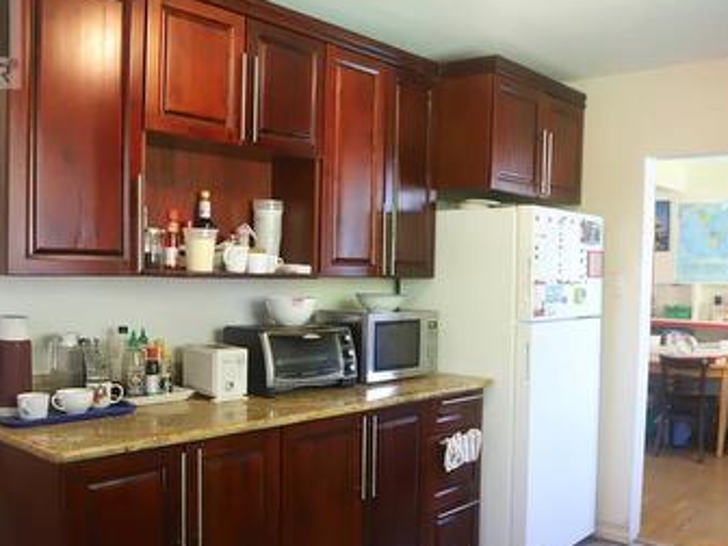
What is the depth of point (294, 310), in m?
2.96
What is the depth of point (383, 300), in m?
3.33
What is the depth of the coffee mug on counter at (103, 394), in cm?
233.2
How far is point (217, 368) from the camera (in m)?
2.62
